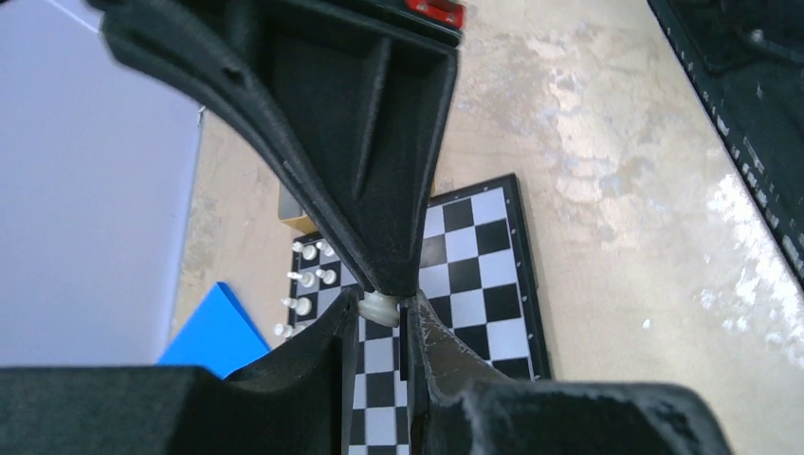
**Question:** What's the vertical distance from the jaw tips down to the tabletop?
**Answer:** 243 mm.

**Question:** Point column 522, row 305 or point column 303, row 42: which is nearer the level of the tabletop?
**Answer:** Point column 522, row 305.

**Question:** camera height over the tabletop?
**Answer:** 367 mm.

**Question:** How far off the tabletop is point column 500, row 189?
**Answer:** 17 mm.

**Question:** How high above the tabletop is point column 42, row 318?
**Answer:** 144 mm.

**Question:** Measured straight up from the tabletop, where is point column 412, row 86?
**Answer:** 274 mm.

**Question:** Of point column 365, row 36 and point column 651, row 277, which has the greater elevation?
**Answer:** Point column 365, row 36.

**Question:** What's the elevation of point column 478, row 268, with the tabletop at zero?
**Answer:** 17 mm.

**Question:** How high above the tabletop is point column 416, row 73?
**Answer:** 276 mm.

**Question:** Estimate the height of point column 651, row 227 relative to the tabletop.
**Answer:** 0 mm.

